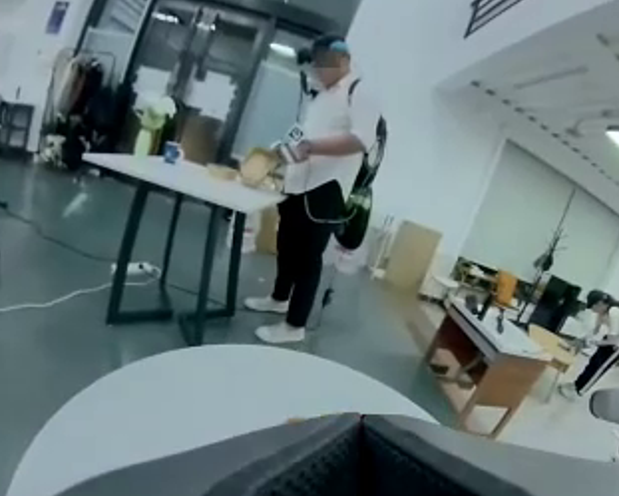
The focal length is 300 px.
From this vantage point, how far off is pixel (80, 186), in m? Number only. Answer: 2.99
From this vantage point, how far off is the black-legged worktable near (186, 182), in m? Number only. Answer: 1.08
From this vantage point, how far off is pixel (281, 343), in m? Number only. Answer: 1.59
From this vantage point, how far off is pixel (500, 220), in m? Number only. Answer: 3.68
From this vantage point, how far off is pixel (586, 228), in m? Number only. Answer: 3.66
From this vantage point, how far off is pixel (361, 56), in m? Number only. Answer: 3.13
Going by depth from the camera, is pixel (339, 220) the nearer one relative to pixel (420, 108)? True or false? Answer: true
